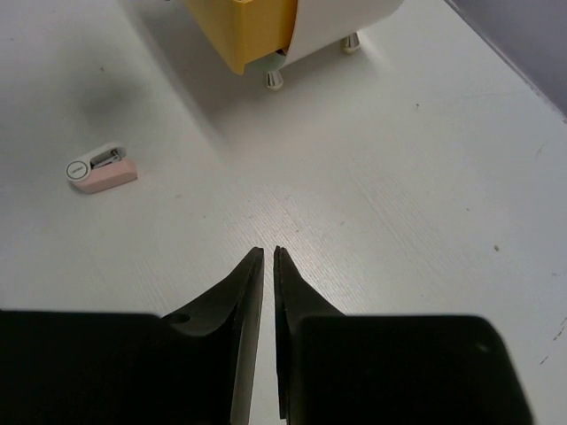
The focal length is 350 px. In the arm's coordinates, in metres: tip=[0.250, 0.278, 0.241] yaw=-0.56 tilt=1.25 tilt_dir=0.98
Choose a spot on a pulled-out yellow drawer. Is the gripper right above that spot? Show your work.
Pulled-out yellow drawer: pixel (246, 30)
Going straight down, the gripper lands at: (256, 309)
Offset right in the picture ≈ -0.021 m
Offset up in the picture ≈ 0.210 m
Picture right, in the arm's axes = (cos(yaw), sin(yaw)) = (cos(-0.56), sin(-0.56)) = (0.847, -0.531)
Picture up, in the arm's axes = (-sin(yaw), cos(yaw)) = (0.531, 0.847)
Move = offset right * picture right + offset up * picture up = -0.021 * (0.847, -0.531) + 0.210 * (0.531, 0.847) = (0.094, 0.189) m
New position = tip + move = (0.250, 0.278) + (0.094, 0.189) = (0.344, 0.467) m
Length of the move = sqrt(0.094^2 + 0.189^2) = 0.211 m
Lined up (within 0.02 m)? 0.211 >= 0.02, so no
